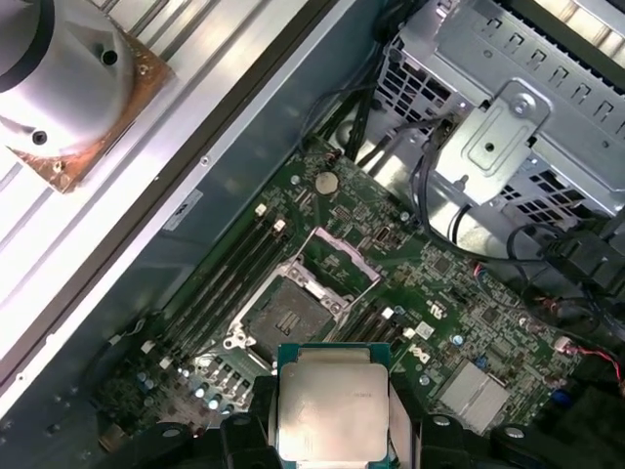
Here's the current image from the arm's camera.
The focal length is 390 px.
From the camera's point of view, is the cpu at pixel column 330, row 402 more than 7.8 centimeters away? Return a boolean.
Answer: True
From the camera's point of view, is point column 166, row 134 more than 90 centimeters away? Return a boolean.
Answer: False
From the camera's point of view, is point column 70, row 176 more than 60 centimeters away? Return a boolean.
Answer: False
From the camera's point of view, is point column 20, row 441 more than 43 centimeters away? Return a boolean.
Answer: False
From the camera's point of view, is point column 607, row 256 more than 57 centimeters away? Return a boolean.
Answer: False
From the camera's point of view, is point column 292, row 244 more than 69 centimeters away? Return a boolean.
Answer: False
